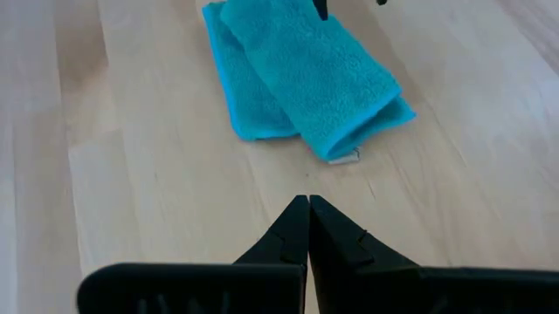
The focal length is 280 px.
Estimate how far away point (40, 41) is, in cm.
27.6
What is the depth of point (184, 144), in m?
0.222
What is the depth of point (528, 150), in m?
0.190
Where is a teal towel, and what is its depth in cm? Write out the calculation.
Position in the image: (334, 90)
Edge pixels: (271, 93), (352, 36)
Span in the image = sqrt((352 - 271)^2 + (93 - 36)^2) = 99 px
Physical span ≈ 7.3 cm
Distance from the camera = focal length * physical span / span in the image = 280 * 7.3 / 99 = 20.6 cm
